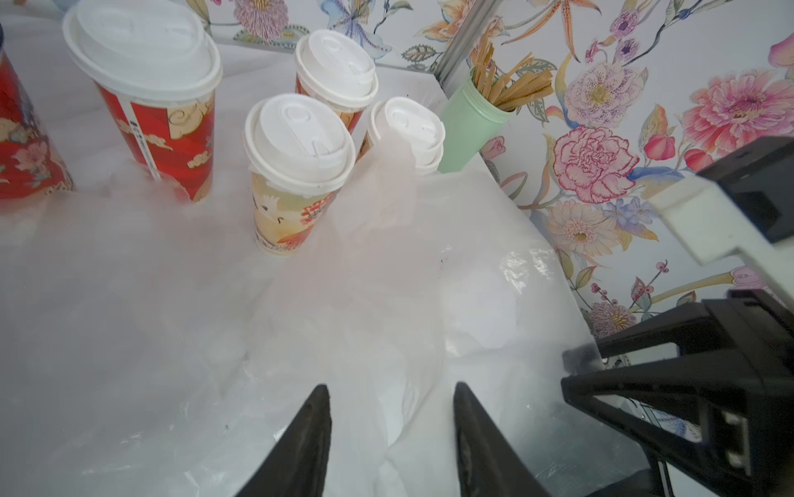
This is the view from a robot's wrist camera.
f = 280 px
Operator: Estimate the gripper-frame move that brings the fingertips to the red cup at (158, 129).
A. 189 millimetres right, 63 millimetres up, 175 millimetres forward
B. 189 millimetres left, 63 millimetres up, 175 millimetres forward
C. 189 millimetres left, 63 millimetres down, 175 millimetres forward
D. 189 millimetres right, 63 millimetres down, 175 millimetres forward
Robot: B
